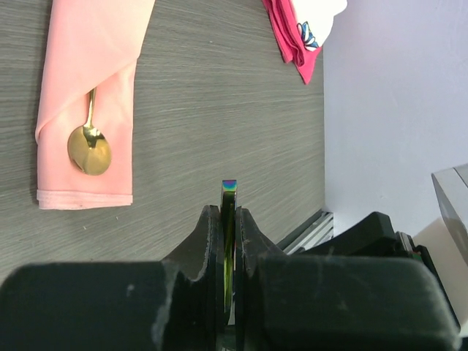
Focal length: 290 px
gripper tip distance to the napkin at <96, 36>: 20.9 cm.
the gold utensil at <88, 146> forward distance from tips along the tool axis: 10.2 cm.
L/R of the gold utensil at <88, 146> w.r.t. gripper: Left.
